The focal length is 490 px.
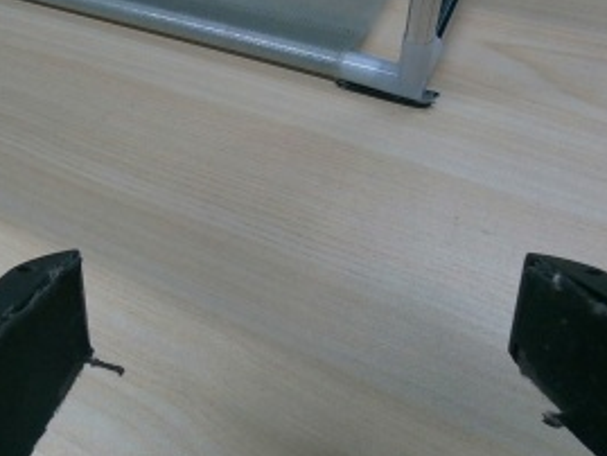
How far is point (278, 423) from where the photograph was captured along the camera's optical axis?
0.472ft

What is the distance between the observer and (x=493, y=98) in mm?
202

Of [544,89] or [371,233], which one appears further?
[544,89]

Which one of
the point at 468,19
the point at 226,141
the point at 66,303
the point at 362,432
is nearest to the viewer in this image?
the point at 66,303

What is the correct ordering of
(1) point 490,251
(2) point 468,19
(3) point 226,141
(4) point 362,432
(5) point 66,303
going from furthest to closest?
(2) point 468,19 > (3) point 226,141 > (1) point 490,251 > (4) point 362,432 > (5) point 66,303

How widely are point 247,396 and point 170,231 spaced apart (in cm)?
6.6

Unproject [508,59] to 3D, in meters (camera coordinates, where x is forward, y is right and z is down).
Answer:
(0.211, 0.083, -0.069)

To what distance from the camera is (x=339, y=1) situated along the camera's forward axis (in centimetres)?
22.9

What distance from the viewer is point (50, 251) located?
6.84 inches

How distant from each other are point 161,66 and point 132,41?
24 millimetres

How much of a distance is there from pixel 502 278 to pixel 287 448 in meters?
0.09

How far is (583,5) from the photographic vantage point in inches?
8.85

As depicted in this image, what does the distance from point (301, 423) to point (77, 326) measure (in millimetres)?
82

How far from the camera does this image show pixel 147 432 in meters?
0.14

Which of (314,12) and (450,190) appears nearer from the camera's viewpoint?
(450,190)

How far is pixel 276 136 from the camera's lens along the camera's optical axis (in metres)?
0.20

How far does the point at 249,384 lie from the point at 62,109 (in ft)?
0.48

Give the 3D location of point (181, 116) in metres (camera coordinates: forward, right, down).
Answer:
(0.203, -0.051, -0.047)

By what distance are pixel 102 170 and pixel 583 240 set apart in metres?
0.18

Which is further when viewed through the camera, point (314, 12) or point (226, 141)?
point (314, 12)

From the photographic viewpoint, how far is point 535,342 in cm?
8.9

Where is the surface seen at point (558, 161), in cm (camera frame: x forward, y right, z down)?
(18.6, 9.1, -2.4)

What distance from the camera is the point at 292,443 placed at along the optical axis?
0.14 metres
